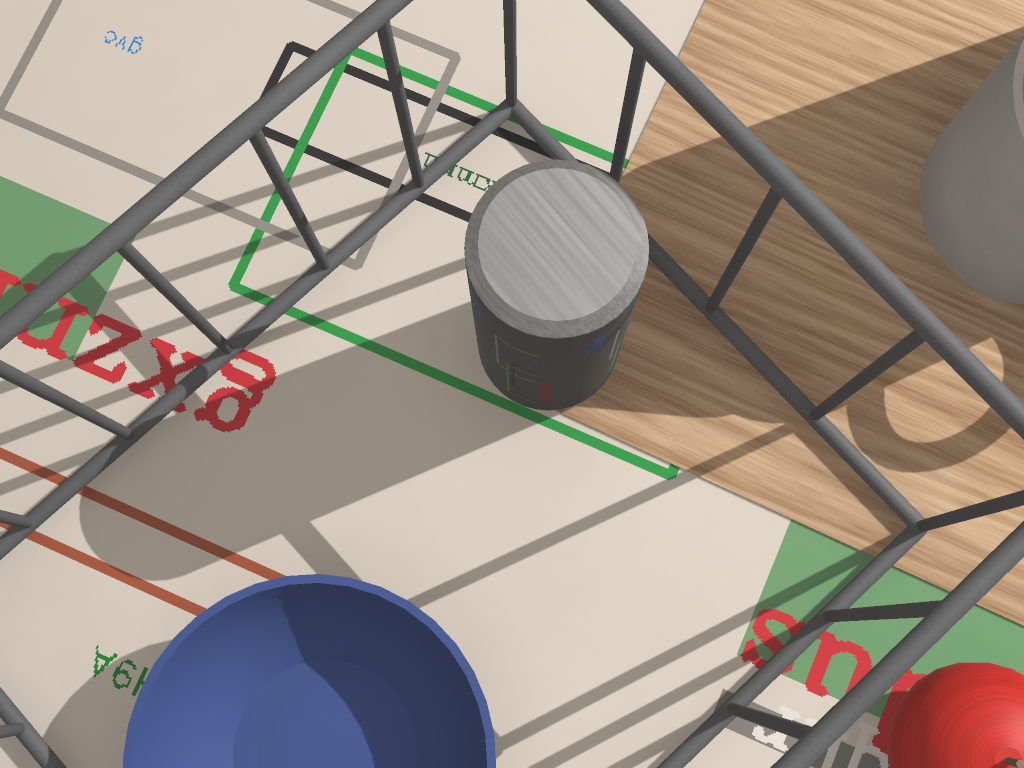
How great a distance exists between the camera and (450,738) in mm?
479

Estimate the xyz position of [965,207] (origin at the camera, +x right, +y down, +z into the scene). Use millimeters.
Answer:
(161, -63, 485)

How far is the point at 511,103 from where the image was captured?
1.727ft

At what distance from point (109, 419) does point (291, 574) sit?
0.087 metres

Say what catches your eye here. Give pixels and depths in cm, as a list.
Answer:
- can (553, 280): 38.6 cm

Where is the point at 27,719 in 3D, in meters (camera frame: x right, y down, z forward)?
(-0.176, 0.122, 0.497)

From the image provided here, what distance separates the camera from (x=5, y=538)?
19.71 inches

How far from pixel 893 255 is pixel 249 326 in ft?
0.811

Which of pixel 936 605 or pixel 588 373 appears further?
pixel 588 373

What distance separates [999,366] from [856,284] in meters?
0.062

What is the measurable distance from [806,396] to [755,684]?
4.22 inches

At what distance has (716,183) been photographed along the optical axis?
53.1 cm

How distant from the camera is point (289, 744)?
0.490 meters

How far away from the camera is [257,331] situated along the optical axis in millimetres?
515

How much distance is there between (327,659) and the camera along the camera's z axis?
1.623 ft

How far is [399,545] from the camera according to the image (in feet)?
1.665

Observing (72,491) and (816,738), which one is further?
(72,491)

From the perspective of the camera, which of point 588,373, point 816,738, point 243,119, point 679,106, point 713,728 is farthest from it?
point 679,106
